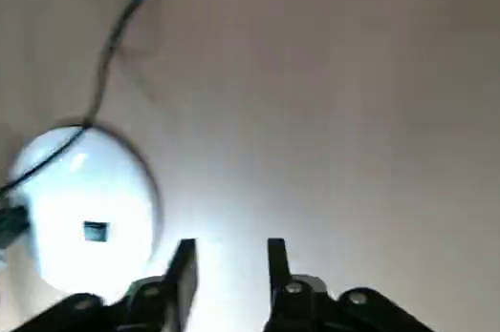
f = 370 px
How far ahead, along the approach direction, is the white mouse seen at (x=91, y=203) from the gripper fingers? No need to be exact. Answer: 14 cm
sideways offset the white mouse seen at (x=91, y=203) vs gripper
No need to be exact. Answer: Left by 12 cm
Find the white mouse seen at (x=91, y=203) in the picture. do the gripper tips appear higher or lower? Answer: Lower
